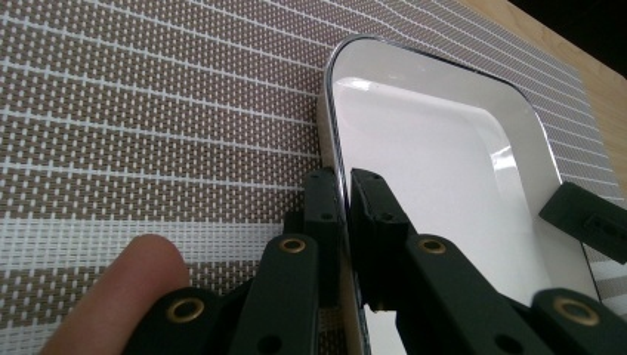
<question>Does the point at <404, 139> appear closer to the camera than the point at <231, 235> in this picture?
1) No
2) Yes</question>
<answer>1) No</answer>
<question>Work out how far the point at <360, 17> is from the camera's viewpoint.
1) 9.6 inches
2) 6.2 inches</question>
<answer>2) 6.2 inches</answer>
<question>Say the depth of the point at <540, 77>.
1) 18.2 inches
2) 60.0 inches
3) 33.0 inches
4) 10.0 inches</question>
<answer>4) 10.0 inches</answer>
<question>Compute the norm of the vector from the point at <404, 139> to the point at <540, 77>.
1) 30.0 inches
2) 7.4 inches
3) 14.9 inches
4) 60.5 inches</question>
<answer>2) 7.4 inches</answer>
